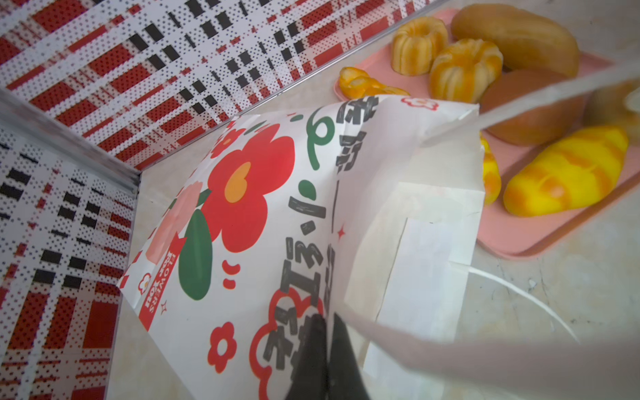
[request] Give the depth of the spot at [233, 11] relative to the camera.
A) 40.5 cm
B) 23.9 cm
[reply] A
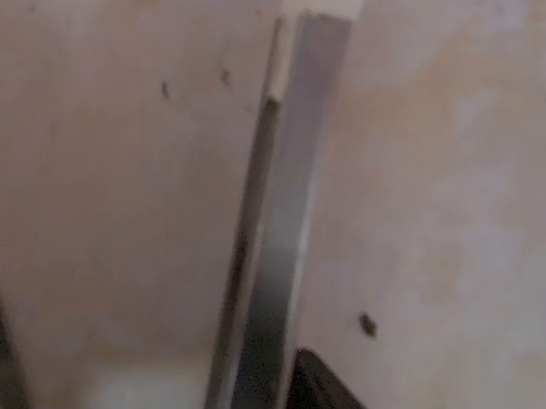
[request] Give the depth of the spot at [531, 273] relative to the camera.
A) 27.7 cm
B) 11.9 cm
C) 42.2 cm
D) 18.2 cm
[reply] B
